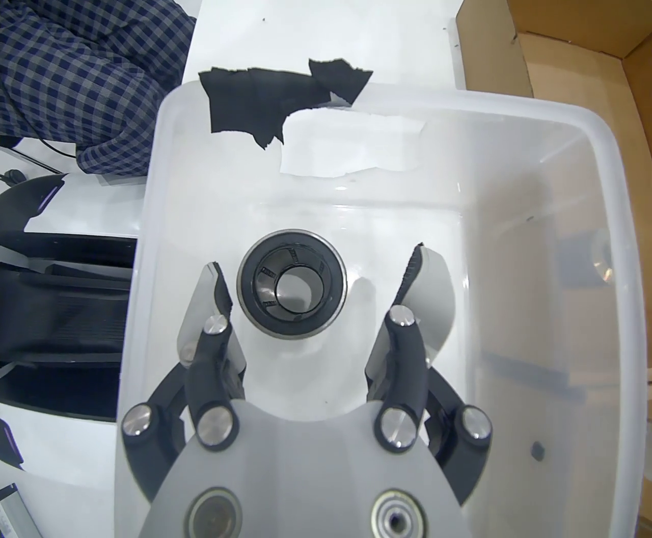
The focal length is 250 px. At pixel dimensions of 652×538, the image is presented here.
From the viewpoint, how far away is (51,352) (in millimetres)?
427

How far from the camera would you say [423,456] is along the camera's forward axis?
0.05 metres

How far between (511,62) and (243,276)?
22.0 centimetres

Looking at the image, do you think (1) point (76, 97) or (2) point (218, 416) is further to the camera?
(1) point (76, 97)

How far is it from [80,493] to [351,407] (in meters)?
0.54

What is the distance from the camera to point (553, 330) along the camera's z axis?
4.39 inches

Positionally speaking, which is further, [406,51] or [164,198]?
[406,51]

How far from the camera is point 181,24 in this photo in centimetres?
37.3

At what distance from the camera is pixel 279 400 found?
16.8 cm

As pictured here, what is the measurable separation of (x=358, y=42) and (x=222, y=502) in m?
0.31

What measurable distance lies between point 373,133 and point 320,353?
0.14 meters

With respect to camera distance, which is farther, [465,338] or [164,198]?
[465,338]

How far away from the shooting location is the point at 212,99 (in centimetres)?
9.9

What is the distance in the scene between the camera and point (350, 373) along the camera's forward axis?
0.562 feet

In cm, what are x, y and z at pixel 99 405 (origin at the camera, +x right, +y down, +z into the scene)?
(-38.2, 25.8, 40.5)

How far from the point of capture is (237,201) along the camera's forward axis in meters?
0.18

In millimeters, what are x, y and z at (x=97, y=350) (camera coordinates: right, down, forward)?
(-430, 179, 459)
